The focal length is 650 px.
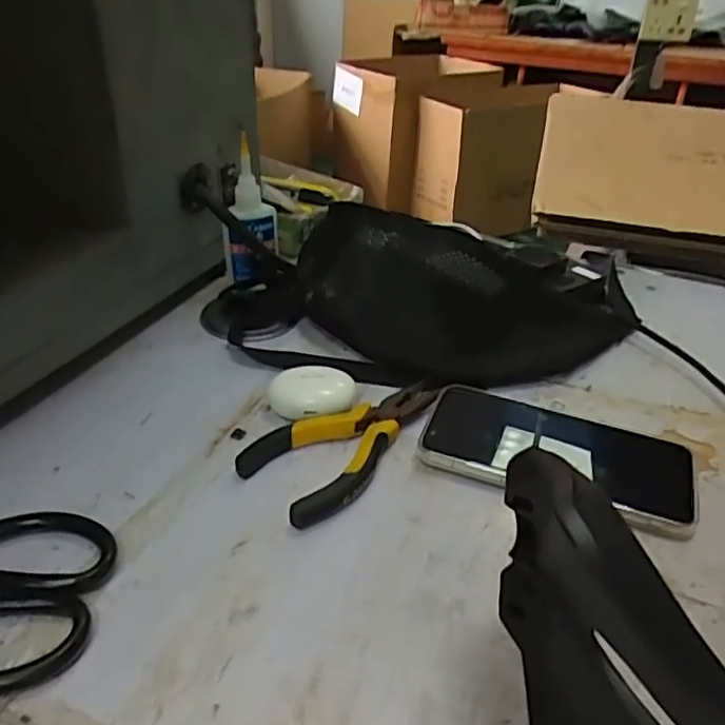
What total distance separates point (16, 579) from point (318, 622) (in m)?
0.151

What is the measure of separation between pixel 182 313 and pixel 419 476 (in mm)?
274

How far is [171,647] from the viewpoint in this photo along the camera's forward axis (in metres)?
0.301

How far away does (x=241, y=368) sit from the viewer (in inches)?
19.51

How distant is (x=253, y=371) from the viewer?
490 millimetres

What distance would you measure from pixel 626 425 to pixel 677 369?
3.83 inches

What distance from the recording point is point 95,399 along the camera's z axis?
0.462 m

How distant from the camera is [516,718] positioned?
0.914 feet

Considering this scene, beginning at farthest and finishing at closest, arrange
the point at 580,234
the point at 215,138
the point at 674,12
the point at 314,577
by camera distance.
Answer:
1. the point at 674,12
2. the point at 580,234
3. the point at 215,138
4. the point at 314,577

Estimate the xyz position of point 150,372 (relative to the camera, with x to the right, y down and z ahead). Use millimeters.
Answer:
(-159, 7, 486)

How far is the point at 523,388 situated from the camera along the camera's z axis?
0.473 metres

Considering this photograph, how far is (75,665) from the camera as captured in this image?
29.4 cm

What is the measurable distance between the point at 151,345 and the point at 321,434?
0.186 metres

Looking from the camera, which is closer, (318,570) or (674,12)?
(318,570)

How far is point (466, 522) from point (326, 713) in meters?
0.132

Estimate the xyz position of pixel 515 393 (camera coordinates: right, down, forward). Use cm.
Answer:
(11.1, 2.2, 47.0)

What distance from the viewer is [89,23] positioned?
0.415m

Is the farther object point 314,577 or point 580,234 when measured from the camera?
point 580,234

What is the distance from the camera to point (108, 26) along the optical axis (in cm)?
43.4

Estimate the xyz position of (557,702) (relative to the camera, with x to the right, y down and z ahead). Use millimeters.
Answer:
(76, 132, 253)

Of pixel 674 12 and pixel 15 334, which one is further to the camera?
pixel 674 12

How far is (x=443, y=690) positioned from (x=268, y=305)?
350 millimetres

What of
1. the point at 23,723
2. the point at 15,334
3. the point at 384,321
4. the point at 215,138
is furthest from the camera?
the point at 215,138
